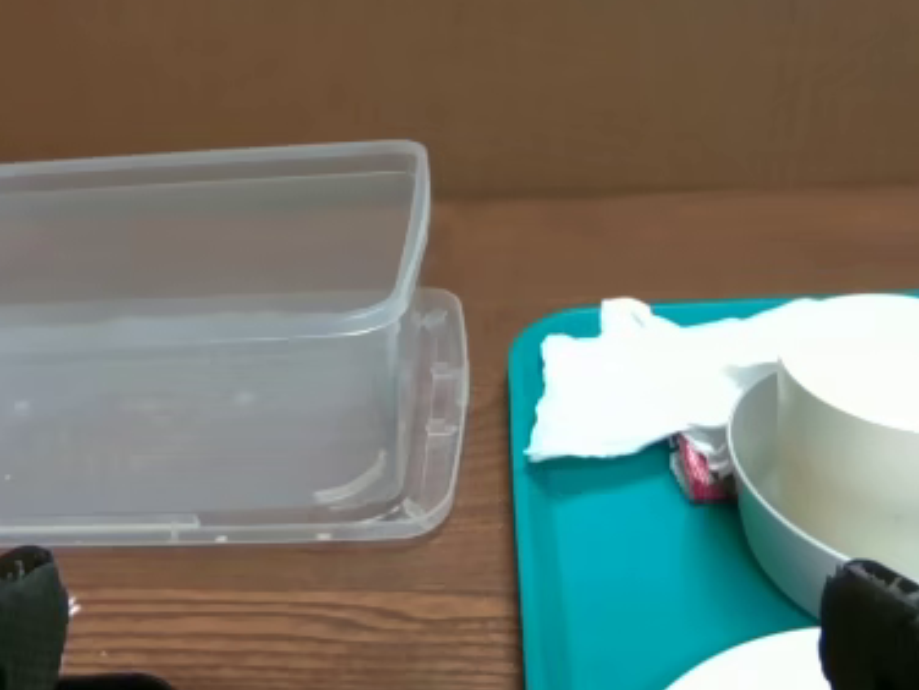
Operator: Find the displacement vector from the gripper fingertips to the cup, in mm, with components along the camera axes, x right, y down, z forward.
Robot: (158, -7, 170)
